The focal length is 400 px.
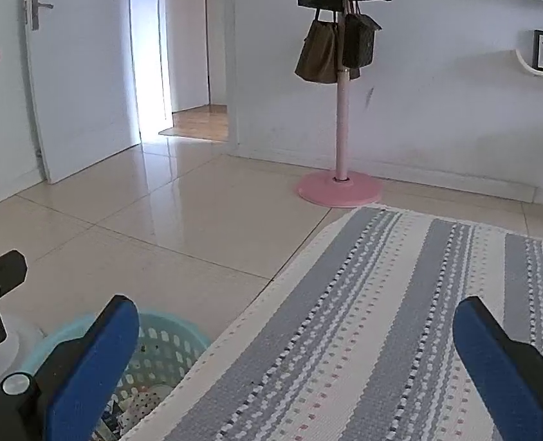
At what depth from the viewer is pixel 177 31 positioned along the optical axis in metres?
2.965

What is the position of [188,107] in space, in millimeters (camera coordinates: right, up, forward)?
(-735, 985, 3332)

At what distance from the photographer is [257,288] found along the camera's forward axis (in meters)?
1.114

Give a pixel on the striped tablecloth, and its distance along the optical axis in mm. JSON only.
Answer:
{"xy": [397, 389], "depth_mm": 323}

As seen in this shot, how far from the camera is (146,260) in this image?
1256 mm

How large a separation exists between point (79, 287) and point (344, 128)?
3.784ft

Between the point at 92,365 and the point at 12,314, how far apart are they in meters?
1.190

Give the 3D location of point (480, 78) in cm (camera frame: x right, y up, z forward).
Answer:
(86.4, 58.5, 140.4)

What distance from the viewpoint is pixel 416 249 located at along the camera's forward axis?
1.737 ft

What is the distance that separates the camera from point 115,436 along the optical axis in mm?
443

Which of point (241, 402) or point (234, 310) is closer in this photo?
point (241, 402)

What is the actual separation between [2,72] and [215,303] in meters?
1.583

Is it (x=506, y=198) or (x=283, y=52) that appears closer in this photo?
(x=506, y=198)

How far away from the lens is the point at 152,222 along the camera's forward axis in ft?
4.892

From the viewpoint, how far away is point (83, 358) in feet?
0.270

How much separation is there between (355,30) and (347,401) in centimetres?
134.7

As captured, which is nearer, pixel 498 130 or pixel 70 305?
pixel 70 305

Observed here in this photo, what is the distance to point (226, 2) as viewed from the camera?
1.781 m
